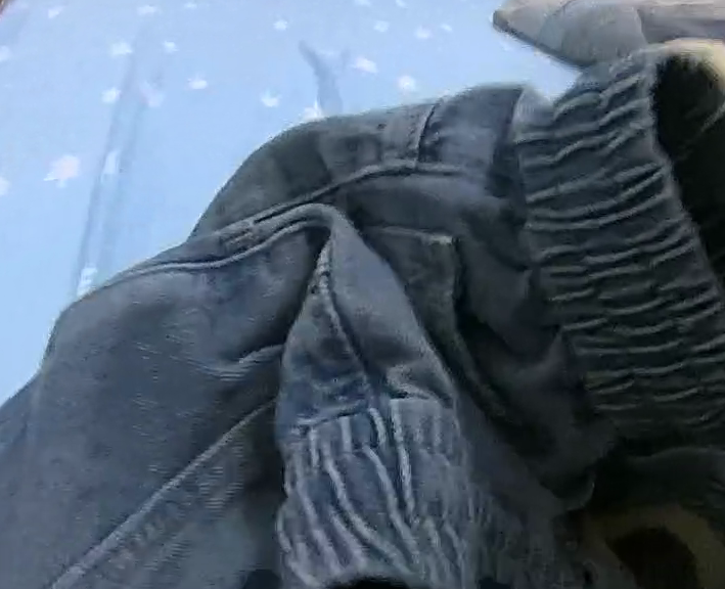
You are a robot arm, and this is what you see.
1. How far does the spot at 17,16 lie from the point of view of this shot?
about 806 mm
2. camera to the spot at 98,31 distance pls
about 781 mm
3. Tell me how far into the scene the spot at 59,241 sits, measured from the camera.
about 478 mm
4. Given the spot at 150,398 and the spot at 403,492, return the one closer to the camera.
the spot at 403,492
